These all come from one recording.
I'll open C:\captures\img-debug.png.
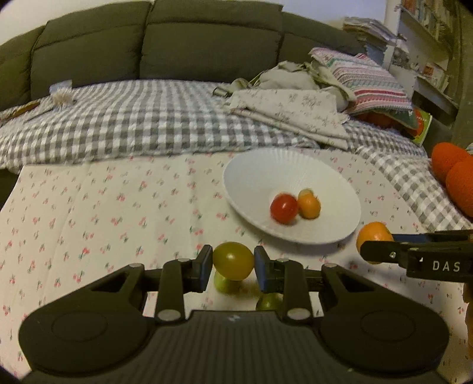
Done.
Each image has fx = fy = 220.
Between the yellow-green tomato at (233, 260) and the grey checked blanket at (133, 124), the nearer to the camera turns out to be the yellow-green tomato.
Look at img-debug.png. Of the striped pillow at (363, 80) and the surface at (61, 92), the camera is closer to the surface at (61, 92).
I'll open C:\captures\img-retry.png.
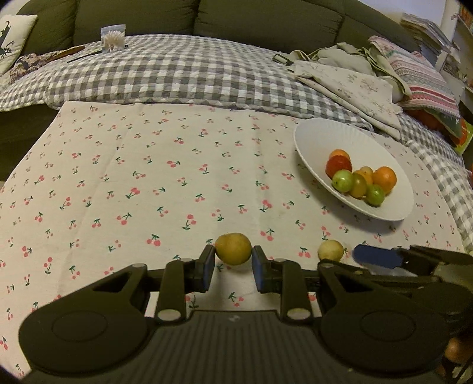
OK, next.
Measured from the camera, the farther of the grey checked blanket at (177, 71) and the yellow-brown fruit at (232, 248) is the grey checked blanket.
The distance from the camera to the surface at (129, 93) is 34.6 centimetres.
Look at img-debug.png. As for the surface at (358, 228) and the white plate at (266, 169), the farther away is the white plate at (266, 169).
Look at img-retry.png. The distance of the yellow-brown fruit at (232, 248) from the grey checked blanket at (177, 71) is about 36.5 centimetres.
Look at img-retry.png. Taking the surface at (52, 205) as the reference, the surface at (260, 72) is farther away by 21.3 centimetres.
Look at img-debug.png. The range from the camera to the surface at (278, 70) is 72.4 centimetres.
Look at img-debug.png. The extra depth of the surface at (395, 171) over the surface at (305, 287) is 31.4 centimetres.
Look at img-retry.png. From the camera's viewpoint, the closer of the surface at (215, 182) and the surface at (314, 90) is the surface at (215, 182).
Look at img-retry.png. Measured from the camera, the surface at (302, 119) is 39.3 centimetres away.
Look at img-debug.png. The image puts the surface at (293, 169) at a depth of 37.8 centimetres.
